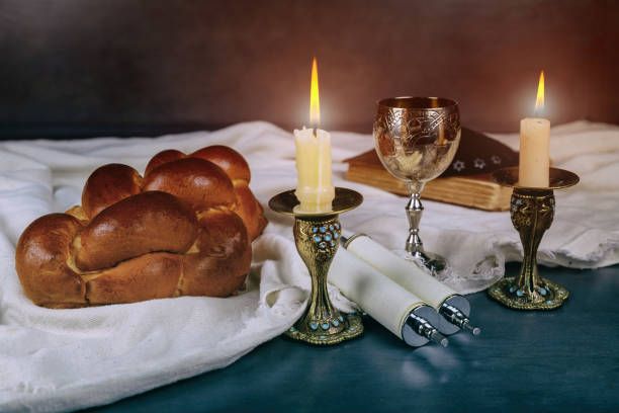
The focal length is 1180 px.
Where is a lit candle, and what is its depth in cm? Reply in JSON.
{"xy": [313, 157], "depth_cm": 79.4}
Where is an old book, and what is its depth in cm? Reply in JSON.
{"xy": [434, 188], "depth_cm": 116.9}
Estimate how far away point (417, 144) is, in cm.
91.4
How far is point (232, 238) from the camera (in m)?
0.88
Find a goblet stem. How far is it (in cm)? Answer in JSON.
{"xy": [414, 233], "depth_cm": 98.3}
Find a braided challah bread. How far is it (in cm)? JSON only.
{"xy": [147, 233], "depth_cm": 83.8}
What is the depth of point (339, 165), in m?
1.33
